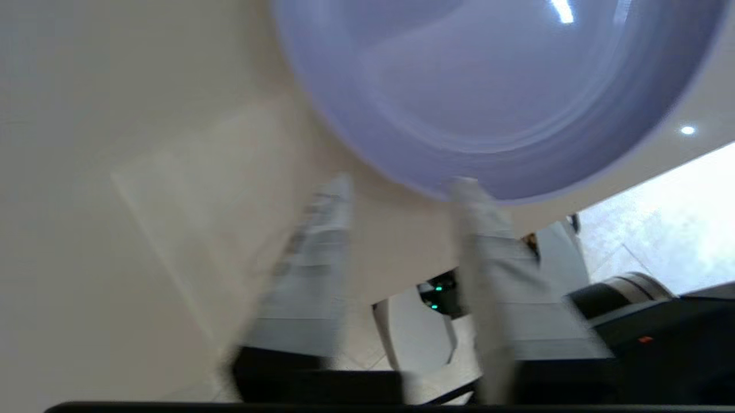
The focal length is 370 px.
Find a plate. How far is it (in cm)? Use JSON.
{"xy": [493, 85], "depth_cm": 19.0}
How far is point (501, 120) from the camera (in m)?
0.194
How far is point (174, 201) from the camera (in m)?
0.193
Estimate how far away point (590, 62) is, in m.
0.191
